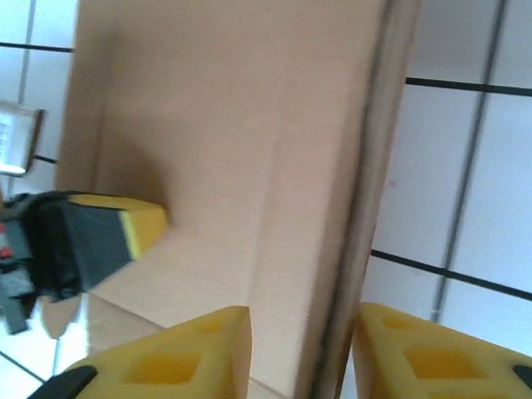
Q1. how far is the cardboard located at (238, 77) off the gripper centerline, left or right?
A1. About 1.6 inches left.

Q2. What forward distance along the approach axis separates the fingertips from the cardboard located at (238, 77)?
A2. Still 8.1 inches.

